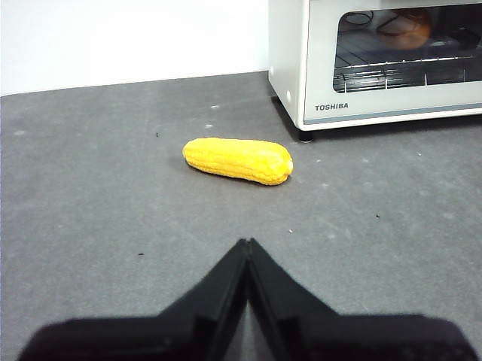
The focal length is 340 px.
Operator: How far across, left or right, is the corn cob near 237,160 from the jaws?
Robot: Left: 1.1 cm.
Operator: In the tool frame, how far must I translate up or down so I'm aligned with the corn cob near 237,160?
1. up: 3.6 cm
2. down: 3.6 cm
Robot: 2.
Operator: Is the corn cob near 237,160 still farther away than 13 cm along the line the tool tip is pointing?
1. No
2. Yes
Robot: 2.
